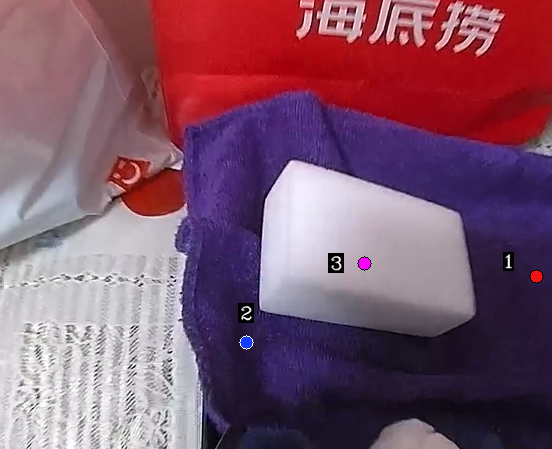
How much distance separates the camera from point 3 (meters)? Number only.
0.163
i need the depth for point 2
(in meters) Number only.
0.164
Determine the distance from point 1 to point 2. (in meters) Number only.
0.158
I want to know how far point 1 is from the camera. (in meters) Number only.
0.219
